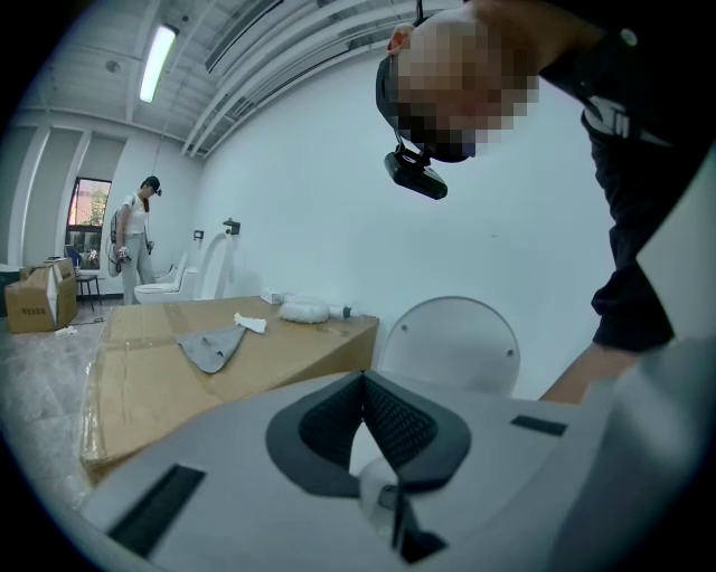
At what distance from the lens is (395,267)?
0.657m

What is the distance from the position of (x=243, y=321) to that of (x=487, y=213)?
0.895 meters

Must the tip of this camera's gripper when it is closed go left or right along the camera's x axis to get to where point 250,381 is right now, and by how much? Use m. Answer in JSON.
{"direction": "left", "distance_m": 0.188}

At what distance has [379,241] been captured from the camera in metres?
0.684

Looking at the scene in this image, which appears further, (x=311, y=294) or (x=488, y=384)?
(x=311, y=294)

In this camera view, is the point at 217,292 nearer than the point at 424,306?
No

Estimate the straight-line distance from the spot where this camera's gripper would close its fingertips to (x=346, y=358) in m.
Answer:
0.385

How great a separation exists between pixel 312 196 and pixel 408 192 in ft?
1.707

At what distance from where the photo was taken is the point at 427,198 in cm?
59.3

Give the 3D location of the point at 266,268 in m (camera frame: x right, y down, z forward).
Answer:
(-0.593, -0.124, 1.017)

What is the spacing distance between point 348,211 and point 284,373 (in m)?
0.704

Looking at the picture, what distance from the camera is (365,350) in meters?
0.589

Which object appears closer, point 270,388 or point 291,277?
point 270,388

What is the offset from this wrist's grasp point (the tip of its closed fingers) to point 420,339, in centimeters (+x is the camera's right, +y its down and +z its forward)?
(14.9, 7.7, 29.3)

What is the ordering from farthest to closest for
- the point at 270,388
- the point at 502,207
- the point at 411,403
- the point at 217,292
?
the point at 217,292
the point at 502,207
the point at 270,388
the point at 411,403

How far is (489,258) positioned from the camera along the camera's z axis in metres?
0.505

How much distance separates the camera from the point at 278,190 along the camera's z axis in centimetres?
97.6

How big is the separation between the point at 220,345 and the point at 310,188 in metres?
0.883

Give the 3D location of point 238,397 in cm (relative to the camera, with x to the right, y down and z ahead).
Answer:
(-17.6, 16.2, 19.2)

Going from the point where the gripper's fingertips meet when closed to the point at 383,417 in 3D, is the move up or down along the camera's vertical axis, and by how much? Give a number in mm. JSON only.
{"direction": "down", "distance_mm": 20}

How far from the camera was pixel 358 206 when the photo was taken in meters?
0.725

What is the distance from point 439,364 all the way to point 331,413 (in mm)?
391

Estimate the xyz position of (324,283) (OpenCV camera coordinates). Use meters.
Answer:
(-0.160, -0.022, 0.808)

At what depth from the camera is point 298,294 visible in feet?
2.918

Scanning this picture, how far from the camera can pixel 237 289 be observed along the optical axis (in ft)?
3.936

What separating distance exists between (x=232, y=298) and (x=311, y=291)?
0.379m

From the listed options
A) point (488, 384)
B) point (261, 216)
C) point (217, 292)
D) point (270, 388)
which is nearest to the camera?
point (270, 388)
